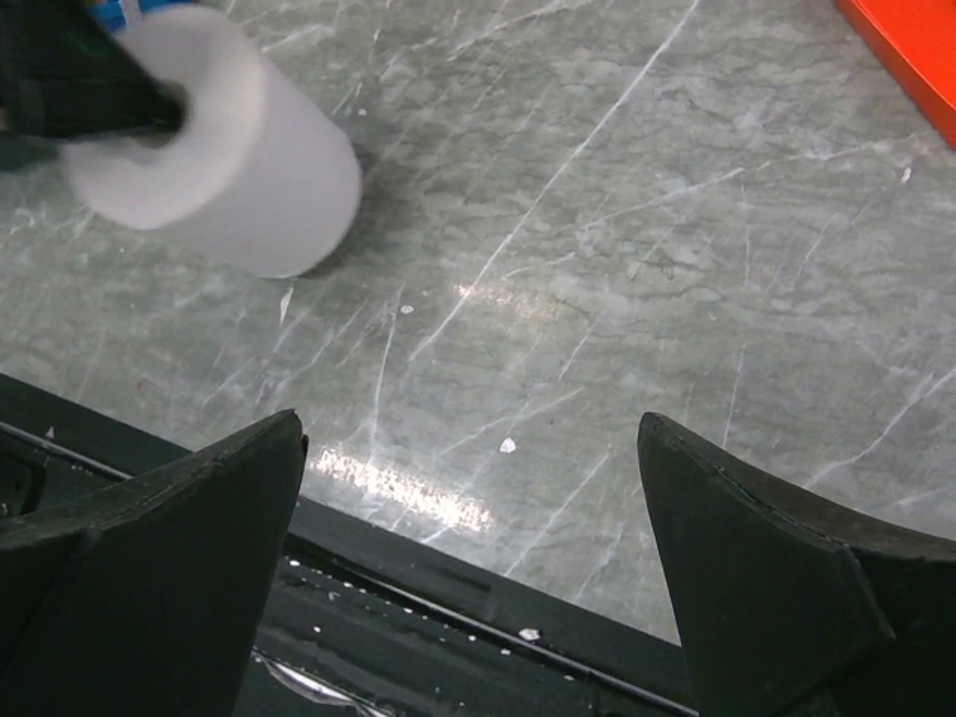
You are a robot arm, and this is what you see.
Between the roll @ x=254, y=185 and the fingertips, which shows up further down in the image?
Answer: In the image, the fingertips appear further down.
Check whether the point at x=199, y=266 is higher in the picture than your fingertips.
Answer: Yes.
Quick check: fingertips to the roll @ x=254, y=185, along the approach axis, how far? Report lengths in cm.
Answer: Roughly 16.1 cm.
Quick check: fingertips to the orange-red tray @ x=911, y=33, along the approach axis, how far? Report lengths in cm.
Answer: Roughly 24.9 cm.
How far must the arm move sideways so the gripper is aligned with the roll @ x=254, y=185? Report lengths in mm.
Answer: Roughly 110 mm to the left for the roll @ x=254, y=185.
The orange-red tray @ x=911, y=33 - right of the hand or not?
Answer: yes
